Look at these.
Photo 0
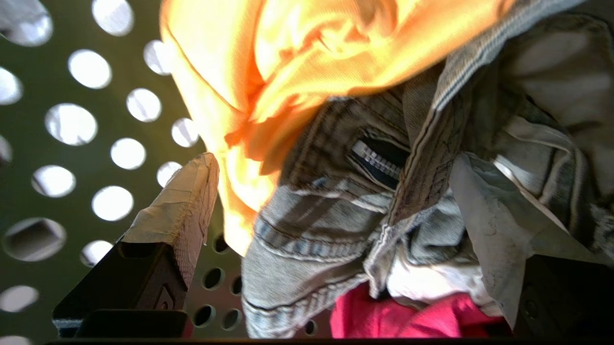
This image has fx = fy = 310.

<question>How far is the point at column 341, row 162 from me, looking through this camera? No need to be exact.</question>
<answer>Along the camera's viewing axis, the point at column 341, row 162 is 13 cm out.</answer>
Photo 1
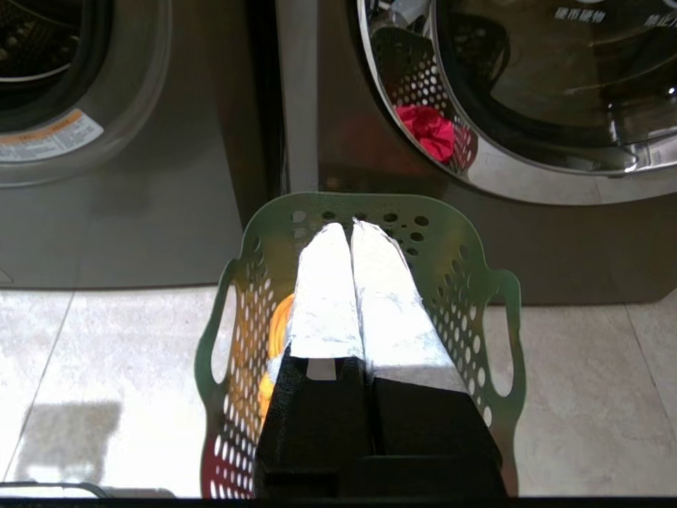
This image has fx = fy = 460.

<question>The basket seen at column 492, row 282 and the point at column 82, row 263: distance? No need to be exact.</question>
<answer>The vector from the basket seen at column 492, row 282 to the point at column 82, row 263 has a length of 63 cm.</answer>
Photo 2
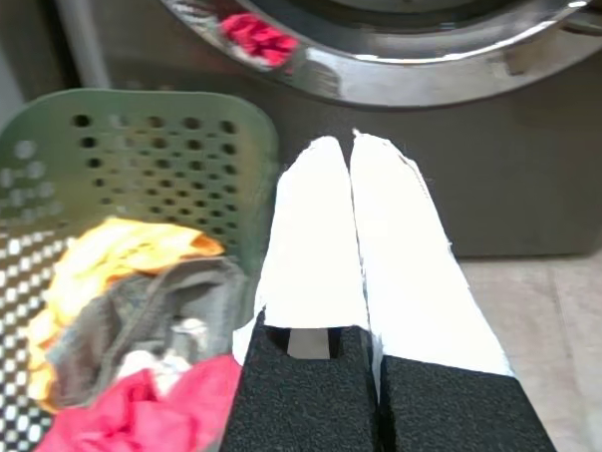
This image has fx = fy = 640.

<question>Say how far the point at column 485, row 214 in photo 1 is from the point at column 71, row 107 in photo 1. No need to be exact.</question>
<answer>A straight line from the point at column 485, row 214 in photo 1 to the point at column 71, row 107 in photo 1 would be 53 cm long.</answer>
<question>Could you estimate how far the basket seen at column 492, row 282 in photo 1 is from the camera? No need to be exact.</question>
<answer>From where the picture was taken, the basket seen at column 492, row 282 in photo 1 is about 47 cm away.</answer>
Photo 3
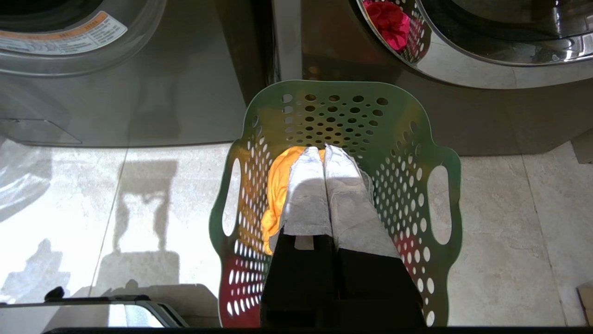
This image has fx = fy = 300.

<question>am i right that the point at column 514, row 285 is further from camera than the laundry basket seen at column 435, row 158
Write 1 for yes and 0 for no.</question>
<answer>1</answer>
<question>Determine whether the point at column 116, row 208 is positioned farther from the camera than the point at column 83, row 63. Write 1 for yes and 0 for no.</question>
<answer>1</answer>
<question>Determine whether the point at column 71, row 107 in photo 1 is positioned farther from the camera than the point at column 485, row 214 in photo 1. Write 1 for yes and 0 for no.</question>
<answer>0</answer>
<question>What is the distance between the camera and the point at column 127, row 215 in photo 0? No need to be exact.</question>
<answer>In camera coordinates, the point at column 127, row 215 in photo 0 has a depth of 16 cm.</answer>
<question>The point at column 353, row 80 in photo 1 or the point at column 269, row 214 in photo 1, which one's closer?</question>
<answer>Comparing the point at column 269, row 214 in photo 1 and the point at column 353, row 80 in photo 1, the smaller distance from the camera belongs to the point at column 353, row 80 in photo 1.</answer>
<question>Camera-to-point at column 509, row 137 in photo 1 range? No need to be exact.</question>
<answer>Seen from the camera, the point at column 509, row 137 in photo 1 lies at a depth of 49 cm.</answer>
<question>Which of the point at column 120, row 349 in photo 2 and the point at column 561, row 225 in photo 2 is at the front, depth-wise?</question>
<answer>The point at column 120, row 349 in photo 2 and the point at column 561, row 225 in photo 2 differ in depth, and the closer of them is the point at column 120, row 349 in photo 2.</answer>
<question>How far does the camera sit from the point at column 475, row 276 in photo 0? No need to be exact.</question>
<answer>The z-distance from the camera to the point at column 475, row 276 in photo 0 is 14 cm.</answer>
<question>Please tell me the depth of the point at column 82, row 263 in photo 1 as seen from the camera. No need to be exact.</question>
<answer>The point at column 82, row 263 in photo 1 appears at a camera distance of 72 cm.</answer>
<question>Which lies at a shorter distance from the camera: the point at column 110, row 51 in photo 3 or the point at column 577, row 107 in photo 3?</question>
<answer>Between the point at column 110, row 51 in photo 3 and the point at column 577, row 107 in photo 3, the one closer to the camera is the point at column 110, row 51 in photo 3.</answer>
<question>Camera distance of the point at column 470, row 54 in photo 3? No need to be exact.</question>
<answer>Relative to the camera, the point at column 470, row 54 in photo 3 sits at a depth of 40 cm.</answer>
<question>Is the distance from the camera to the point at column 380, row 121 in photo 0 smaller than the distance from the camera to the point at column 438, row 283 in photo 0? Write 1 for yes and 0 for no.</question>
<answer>1</answer>
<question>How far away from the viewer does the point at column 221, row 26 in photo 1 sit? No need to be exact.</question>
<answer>The point at column 221, row 26 in photo 1 has a depth from the camera of 44 cm.</answer>
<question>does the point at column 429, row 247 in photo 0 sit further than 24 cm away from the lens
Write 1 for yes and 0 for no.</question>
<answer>0</answer>
